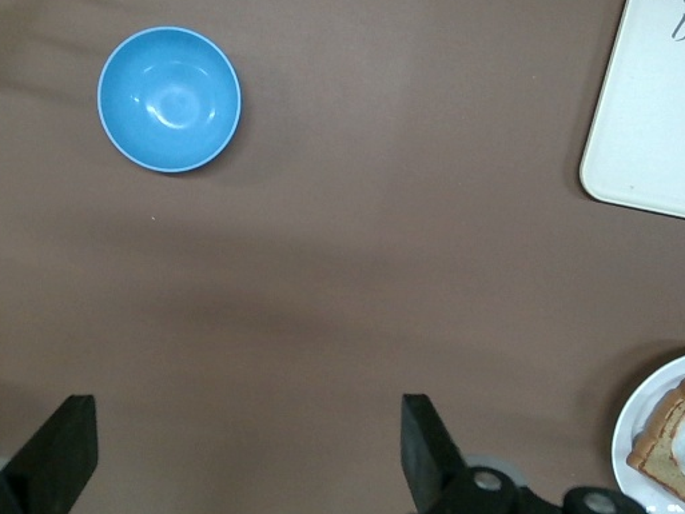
Left or right: where is the glossy blue bowl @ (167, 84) relative to the jaws? Reply in plain English.

Horizontally, the glossy blue bowl is offset from the gripper to the left.

How far should I advance the hand so its fingertips are level with the glossy blue bowl? Roughly is fine. Reply in plain English.

Only counting the approach direction, the glossy blue bowl is forward of the fingertip plane by 15 in.

